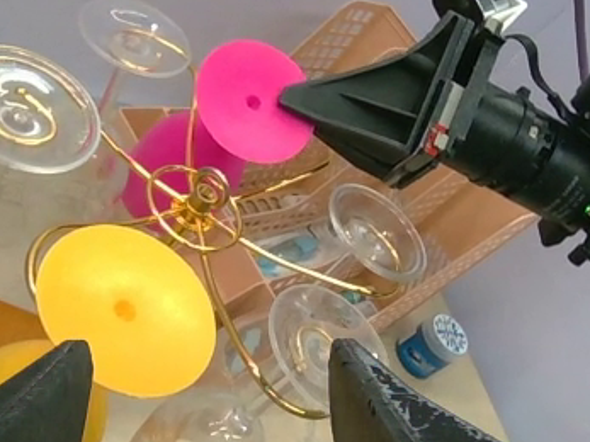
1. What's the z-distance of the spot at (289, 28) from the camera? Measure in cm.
Approximately 88.1cm
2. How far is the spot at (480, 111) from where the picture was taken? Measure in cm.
Approximately 39.3cm
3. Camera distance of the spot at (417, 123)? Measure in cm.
Approximately 38.5cm
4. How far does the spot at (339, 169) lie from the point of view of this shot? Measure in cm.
Approximately 92.4cm
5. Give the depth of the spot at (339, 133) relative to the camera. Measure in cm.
Approximately 38.9cm
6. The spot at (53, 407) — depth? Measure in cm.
Approximately 11.2cm
